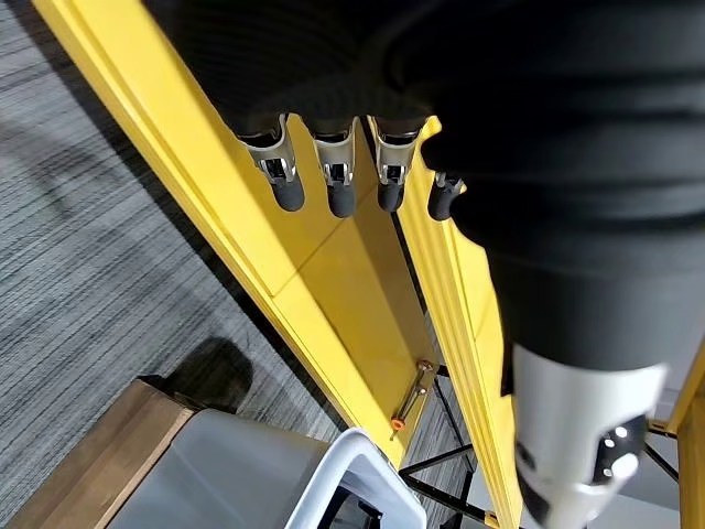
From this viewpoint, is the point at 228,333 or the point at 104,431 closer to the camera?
the point at 104,431

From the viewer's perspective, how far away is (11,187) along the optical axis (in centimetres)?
44.1

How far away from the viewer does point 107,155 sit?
51.7 centimetres

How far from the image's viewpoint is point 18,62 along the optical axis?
1.432ft

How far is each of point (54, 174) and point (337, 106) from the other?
58.1cm

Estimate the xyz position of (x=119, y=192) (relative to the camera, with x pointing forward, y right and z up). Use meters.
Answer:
(0.529, -0.368, 0.141)

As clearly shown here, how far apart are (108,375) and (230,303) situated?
8.77 inches

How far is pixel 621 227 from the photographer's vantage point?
0.048 metres

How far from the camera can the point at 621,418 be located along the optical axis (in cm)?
6.2

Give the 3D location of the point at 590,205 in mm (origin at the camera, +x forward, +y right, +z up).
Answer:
(49, 33, 11)

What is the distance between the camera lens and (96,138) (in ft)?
1.661

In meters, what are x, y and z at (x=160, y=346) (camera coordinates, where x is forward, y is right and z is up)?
(0.582, -0.336, -0.105)

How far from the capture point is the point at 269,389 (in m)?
0.780

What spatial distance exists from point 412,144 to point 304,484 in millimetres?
360

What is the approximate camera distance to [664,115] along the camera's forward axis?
0.139 ft

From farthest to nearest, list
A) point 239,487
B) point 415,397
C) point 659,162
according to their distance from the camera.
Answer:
point 415,397, point 239,487, point 659,162

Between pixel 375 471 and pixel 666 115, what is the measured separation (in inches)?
17.54

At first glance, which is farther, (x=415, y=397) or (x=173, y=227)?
(x=415, y=397)

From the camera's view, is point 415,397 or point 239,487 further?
point 415,397

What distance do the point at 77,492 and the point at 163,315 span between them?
260 millimetres

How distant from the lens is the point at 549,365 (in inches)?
2.48

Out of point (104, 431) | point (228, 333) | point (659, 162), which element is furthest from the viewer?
point (228, 333)

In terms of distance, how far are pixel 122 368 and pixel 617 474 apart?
643mm
